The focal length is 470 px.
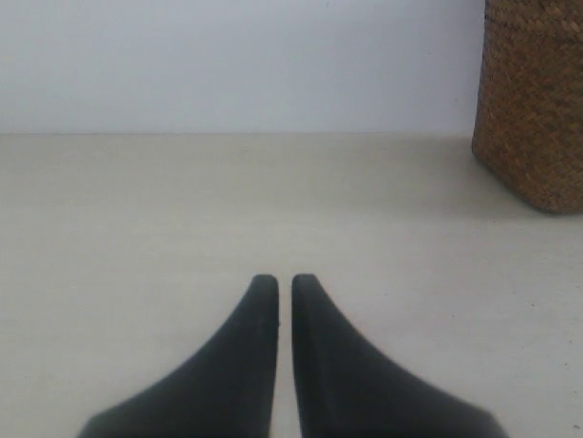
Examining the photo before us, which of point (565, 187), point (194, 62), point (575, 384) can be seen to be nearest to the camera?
point (575, 384)

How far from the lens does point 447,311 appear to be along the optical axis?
38.3cm

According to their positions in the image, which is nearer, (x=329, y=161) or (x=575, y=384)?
(x=575, y=384)

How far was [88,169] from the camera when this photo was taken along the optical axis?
1.948 ft

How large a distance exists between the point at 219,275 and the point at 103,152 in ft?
1.048

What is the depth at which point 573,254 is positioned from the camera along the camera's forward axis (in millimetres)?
440

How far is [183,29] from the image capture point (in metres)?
0.588

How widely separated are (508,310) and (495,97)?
0.240m

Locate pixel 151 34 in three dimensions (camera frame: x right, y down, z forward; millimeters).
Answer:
(-180, -236, 593)

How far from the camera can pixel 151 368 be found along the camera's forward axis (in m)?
0.340

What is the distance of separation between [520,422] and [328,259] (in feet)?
0.641

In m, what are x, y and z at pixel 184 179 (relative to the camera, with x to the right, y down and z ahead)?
(-0.131, -0.049, 0.569)

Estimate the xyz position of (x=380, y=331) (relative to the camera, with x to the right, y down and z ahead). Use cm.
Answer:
(6.8, 8.6, 36.7)

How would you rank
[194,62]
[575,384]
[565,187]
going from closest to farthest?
[575,384], [565,187], [194,62]

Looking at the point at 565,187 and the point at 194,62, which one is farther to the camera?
the point at 194,62

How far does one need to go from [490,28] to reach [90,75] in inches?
19.66

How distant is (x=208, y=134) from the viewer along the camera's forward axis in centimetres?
67.8

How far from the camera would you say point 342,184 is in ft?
1.817

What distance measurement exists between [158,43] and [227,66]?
0.304 feet

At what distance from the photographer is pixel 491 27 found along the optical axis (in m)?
0.476

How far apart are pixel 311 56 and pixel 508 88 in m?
0.245

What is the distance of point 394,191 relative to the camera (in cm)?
54.0
